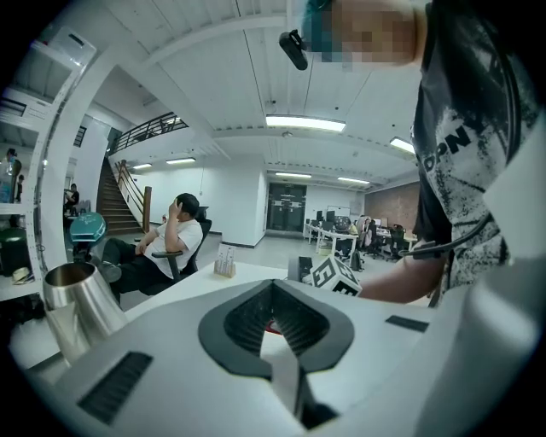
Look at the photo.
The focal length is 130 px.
1. Is point 225,262 more distant from the camera than 3.7 feet?
no
2. How far does the camera sit from point 290,218? Measure in feet. Roughly is fine.
16 feet
3. What's the depth to point 154,175? Measure in feet. Roughly is fine.
13 feet
4. Give me the depth of point 302,198. Measure in feet. Roughly is fine.
15 feet
5. Tell me the distance between point 295,188 and point 290,218. Measure in feet. Roughly is fine.
4 feet
6. Find the distance between point 295,188 and the camera. Measure in feet. Roughly is fine.
15 feet
7. From the camera's point of view, is point 382,208 more than 7 feet away?
yes
